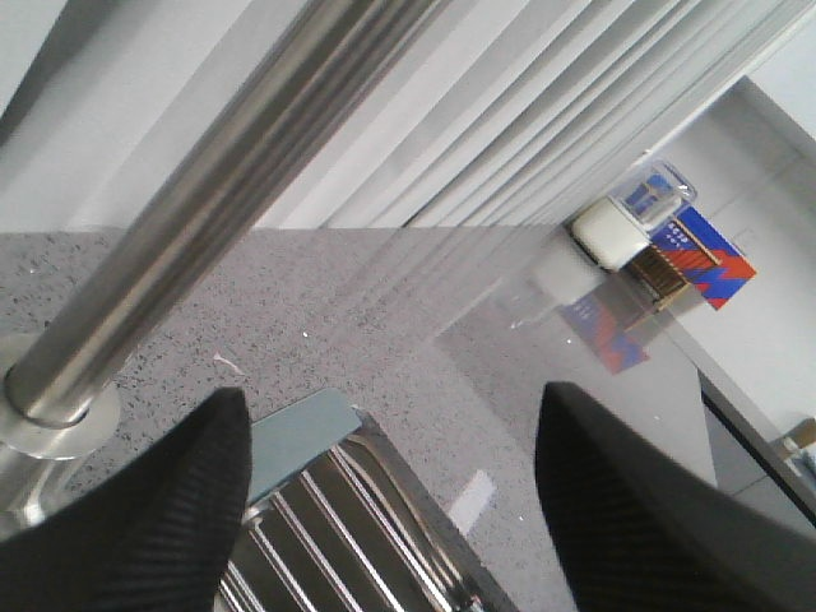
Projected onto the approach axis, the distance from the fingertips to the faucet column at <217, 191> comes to 1.6 inches.
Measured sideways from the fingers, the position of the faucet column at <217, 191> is 1.6 inches to the left.
